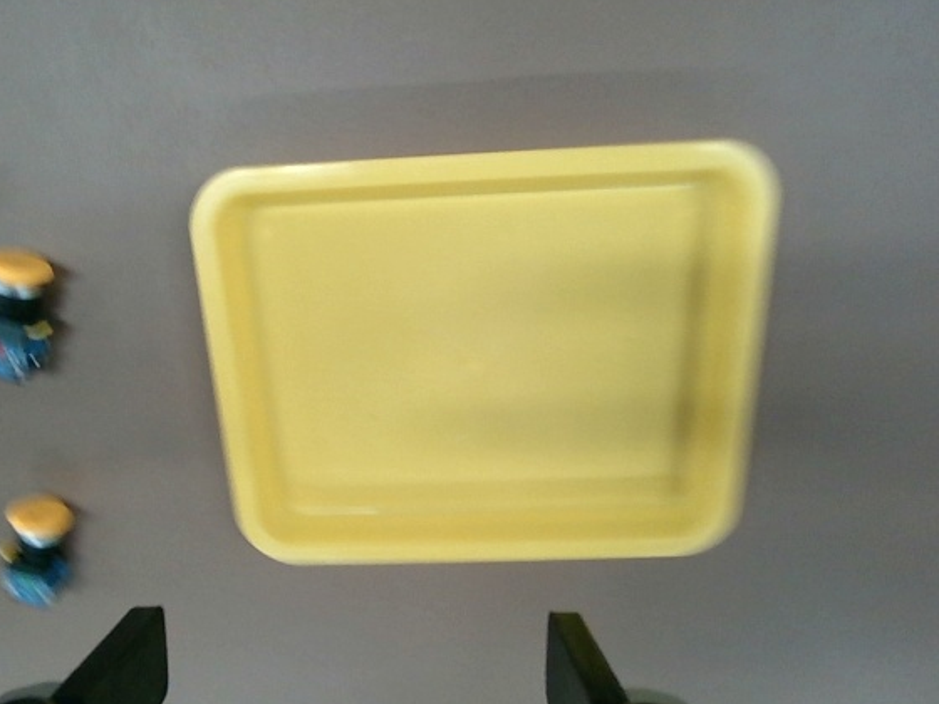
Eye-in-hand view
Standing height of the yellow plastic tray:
2.6 cm
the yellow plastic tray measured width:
34.1 cm
